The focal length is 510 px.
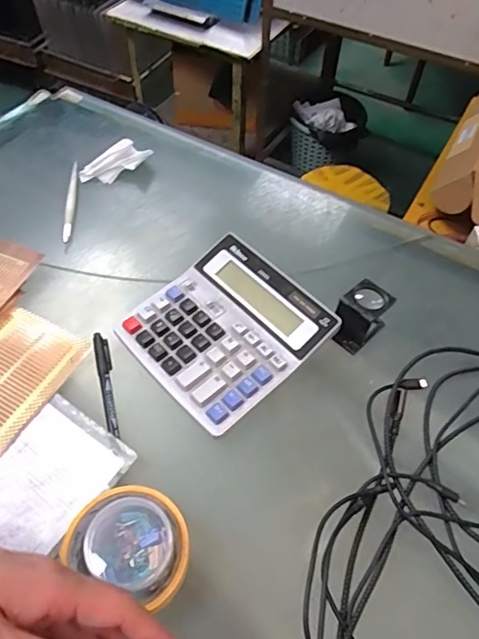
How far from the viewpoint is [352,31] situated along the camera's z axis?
1.25 m

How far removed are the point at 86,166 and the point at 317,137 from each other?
45.61 inches

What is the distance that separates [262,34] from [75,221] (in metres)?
1.03

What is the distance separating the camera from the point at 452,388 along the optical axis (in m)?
0.49

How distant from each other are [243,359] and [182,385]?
0.06 meters

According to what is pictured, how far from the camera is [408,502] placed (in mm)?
421

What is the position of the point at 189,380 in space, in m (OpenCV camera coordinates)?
(-0.046, 0.055, 0.467)

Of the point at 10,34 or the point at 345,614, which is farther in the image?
the point at 10,34

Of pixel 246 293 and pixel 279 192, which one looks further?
pixel 279 192

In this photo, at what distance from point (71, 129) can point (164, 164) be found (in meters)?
0.17

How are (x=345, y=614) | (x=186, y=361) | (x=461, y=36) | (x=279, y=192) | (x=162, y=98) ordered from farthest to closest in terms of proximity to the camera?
(x=162, y=98)
(x=461, y=36)
(x=279, y=192)
(x=186, y=361)
(x=345, y=614)

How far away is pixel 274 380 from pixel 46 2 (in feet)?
6.71

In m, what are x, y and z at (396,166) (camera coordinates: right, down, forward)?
(0.555, -0.541, 1.817)

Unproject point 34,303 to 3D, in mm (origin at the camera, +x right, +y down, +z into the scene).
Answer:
(-221, -17, 553)

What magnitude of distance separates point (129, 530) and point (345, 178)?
1168 millimetres

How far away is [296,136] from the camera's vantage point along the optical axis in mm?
1692

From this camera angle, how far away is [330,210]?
63.6 centimetres

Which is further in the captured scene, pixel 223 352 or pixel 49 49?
pixel 49 49

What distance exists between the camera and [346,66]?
2313 millimetres

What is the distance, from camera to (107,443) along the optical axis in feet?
1.48

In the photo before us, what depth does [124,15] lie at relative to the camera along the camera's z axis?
1.53m

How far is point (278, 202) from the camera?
63.0 cm

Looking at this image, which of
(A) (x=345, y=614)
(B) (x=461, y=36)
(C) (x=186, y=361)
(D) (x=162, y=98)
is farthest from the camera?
(D) (x=162, y=98)
